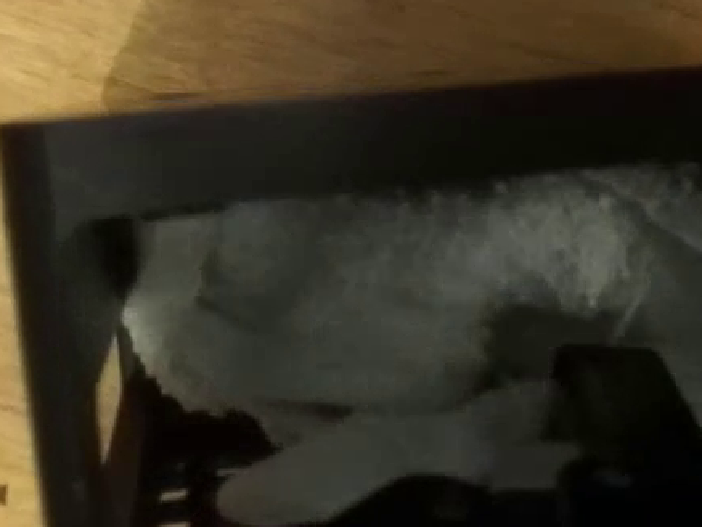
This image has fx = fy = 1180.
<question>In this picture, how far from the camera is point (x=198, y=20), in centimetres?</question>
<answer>24.8 centimetres</answer>
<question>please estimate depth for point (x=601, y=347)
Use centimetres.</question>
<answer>16.7 centimetres</answer>
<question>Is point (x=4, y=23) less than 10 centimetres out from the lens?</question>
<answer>no</answer>
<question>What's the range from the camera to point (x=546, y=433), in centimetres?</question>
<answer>15.4 centimetres</answer>
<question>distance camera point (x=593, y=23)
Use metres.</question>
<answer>0.258 metres</answer>
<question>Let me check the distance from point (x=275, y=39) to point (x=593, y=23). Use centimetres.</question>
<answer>7.0 centimetres</answer>
